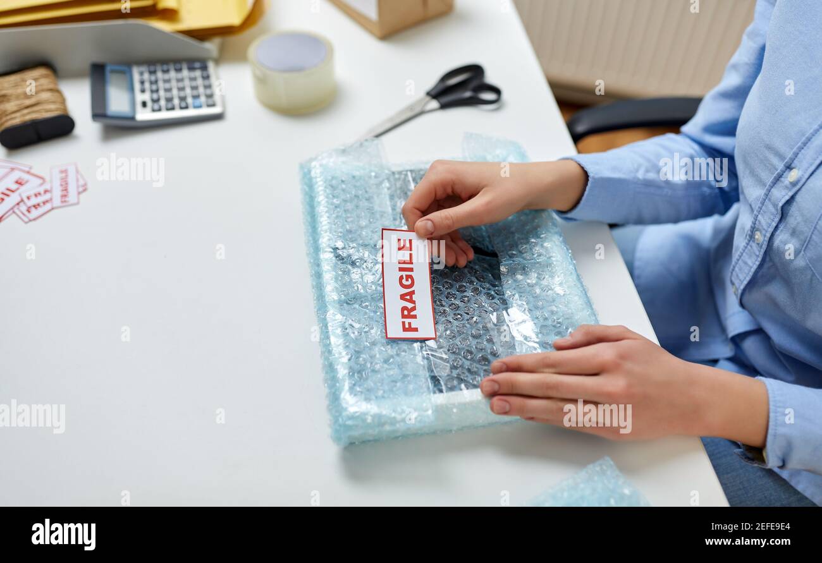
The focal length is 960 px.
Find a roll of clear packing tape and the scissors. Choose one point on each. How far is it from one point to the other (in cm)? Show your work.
Roll of clear packing tape: pixel (293, 71), depth ≈ 97.6 cm
Scissors: pixel (444, 97), depth ≈ 100.0 cm
Difference in the image plane ≈ 15.7 cm
Depth difference = 100.0 − 97.6 = 2.4 cm
Total distance = √(difference in the image plane² + depth difference²) = √(15.7² + 2.4²) = 15.9 cm
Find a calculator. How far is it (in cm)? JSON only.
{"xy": [155, 92], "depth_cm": 98.3}
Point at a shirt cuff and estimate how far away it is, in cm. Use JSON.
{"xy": [597, 191], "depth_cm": 88.3}
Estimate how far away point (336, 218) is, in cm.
84.8
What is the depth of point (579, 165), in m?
0.887
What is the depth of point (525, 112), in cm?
100.0
